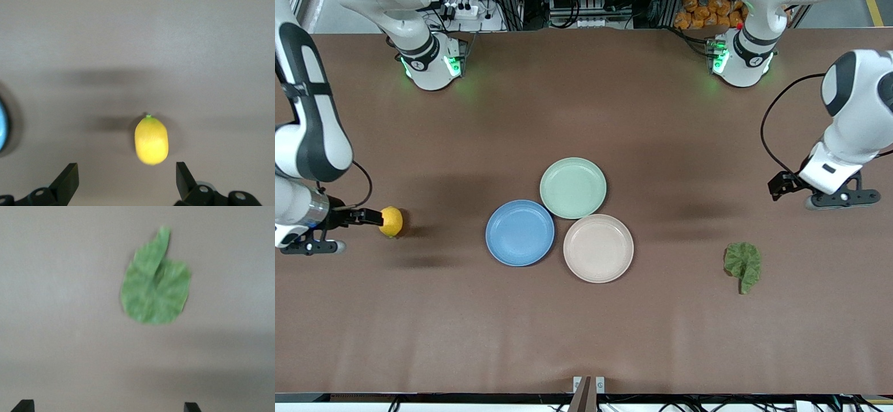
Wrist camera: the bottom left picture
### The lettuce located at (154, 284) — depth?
0.398m

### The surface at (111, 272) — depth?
0.403m

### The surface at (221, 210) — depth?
0.401m

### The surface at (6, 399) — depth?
0.406m

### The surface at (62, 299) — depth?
0.404m

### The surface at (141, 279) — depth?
0.395m

